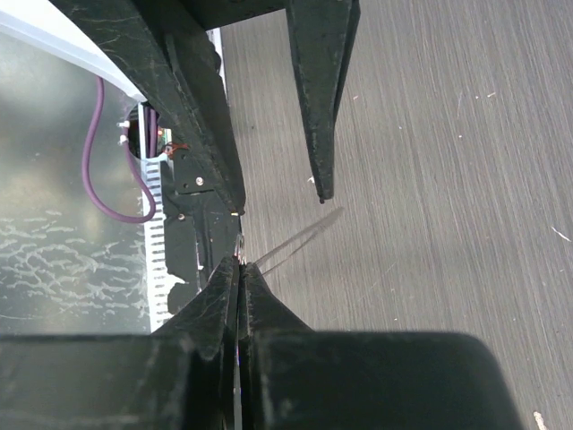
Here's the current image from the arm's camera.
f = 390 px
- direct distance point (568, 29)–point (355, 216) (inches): 14.0
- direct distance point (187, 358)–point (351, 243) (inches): 17.9
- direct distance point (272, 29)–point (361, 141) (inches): 8.0
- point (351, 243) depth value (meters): 0.488
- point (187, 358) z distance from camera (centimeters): 4.1
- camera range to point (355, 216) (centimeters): 49.3
